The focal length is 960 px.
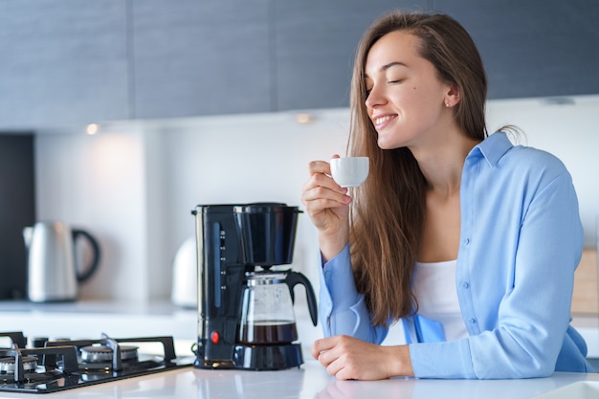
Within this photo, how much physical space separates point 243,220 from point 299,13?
1.54 metres

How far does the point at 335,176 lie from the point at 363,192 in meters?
0.32

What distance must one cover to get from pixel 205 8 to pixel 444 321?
181cm

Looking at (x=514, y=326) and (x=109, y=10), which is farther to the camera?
(x=109, y=10)

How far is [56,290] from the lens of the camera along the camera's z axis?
370cm

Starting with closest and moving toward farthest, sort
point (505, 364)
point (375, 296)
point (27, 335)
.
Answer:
point (505, 364) → point (375, 296) → point (27, 335)

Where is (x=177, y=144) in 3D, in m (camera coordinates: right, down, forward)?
(-0.49, -0.22, 3.85)

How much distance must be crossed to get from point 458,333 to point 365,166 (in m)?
0.45

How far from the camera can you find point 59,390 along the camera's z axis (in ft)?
5.09

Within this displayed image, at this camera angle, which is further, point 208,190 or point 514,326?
point 208,190

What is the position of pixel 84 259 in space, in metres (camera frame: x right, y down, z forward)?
(-0.87, 0.24, 3.88)

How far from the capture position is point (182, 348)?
10.0 feet

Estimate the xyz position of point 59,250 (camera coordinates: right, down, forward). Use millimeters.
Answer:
(-928, 196, 3713)

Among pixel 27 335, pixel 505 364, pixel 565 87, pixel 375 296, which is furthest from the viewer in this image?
pixel 27 335

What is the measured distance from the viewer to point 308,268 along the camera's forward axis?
346 centimetres

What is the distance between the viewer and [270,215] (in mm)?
1836

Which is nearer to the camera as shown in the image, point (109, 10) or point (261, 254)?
point (261, 254)

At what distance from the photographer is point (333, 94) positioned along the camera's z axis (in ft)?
10.4

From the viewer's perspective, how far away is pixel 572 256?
1.67 m

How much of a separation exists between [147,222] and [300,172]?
66 centimetres

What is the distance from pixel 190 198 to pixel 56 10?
88cm

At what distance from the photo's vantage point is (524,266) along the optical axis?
1.65m

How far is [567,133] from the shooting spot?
3.20 m
